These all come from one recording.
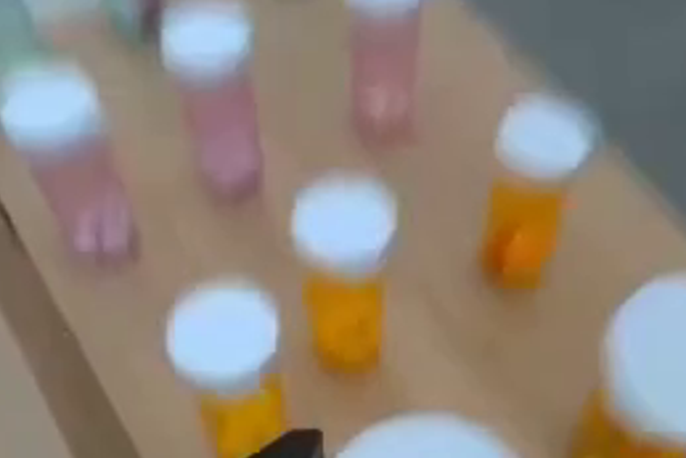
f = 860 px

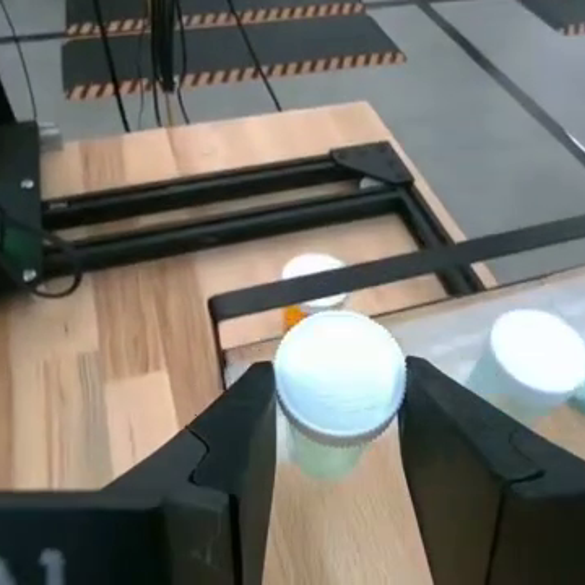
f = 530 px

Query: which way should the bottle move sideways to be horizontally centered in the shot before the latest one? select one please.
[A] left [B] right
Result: [B] right
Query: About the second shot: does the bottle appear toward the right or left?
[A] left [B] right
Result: [B] right
